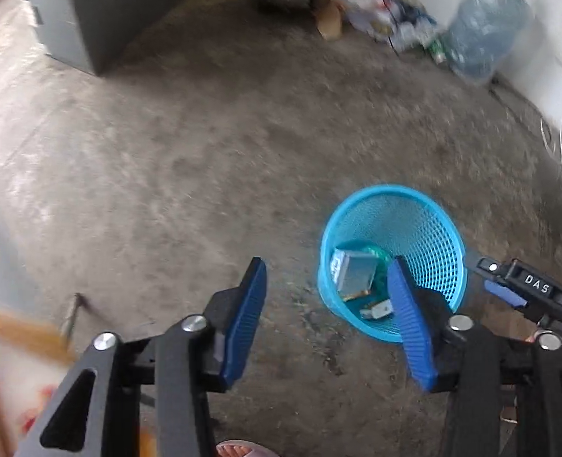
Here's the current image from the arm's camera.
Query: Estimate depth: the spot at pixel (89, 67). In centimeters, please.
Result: approximately 71.8 cm
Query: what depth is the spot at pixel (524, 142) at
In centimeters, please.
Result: approximately 88.9 cm
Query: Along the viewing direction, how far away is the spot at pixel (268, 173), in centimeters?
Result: approximately 71.8 cm
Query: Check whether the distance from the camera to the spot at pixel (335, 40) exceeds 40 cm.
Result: yes
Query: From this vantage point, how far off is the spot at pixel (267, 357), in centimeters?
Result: approximately 59.3 cm
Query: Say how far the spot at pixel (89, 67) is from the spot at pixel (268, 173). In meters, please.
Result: approximately 0.653 m
